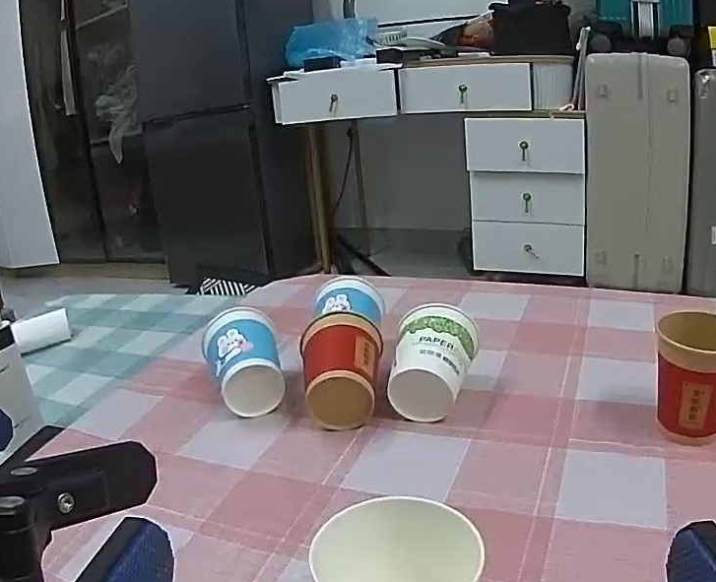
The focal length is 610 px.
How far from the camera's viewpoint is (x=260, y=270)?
2.329 m

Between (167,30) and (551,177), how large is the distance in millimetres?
1524

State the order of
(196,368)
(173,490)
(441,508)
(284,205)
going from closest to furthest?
(441,508), (173,490), (196,368), (284,205)

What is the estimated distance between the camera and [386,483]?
0.416 m

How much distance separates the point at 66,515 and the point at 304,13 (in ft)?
8.317

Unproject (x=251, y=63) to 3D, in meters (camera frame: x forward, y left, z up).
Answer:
(2.074, 0.396, 0.833)

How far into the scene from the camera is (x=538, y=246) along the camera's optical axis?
190.0 cm

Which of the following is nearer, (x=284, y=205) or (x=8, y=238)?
(x=284, y=205)

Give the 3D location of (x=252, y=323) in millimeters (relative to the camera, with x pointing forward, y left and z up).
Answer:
(557, 98, -29)

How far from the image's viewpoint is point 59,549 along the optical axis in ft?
1.222

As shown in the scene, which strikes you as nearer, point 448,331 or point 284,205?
point 448,331

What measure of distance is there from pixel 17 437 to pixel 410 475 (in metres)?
0.553

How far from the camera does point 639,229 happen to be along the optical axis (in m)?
1.718

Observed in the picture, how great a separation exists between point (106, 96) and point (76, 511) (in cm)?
279.1

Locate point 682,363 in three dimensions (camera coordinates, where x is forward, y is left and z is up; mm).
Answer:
(385, -231, -48)

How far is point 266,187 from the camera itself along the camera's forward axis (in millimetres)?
2212

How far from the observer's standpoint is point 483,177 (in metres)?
1.884

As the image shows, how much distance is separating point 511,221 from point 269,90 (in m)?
1.023

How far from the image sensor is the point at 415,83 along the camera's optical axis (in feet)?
6.051

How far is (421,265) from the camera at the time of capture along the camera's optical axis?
8.046ft

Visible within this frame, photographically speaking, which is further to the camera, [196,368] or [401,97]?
[401,97]

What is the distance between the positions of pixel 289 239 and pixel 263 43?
30.57 inches

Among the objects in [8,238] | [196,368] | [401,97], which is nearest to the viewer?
[196,368]
